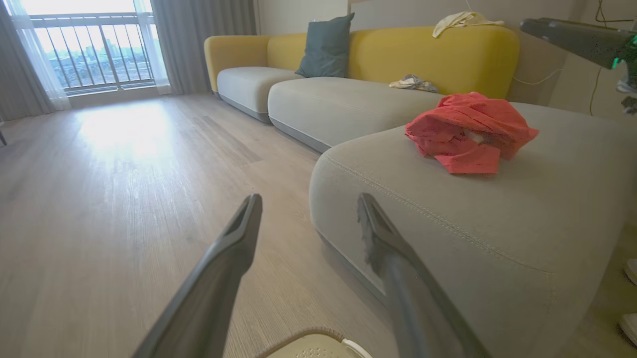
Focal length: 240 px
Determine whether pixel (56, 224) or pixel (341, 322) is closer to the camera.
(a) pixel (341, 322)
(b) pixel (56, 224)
a
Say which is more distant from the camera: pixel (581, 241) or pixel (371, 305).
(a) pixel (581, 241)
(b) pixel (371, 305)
b
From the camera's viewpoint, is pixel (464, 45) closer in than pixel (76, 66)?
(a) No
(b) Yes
b
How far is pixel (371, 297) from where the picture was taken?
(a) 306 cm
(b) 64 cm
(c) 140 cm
b
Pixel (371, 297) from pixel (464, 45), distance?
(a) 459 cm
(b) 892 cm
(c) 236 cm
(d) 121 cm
d
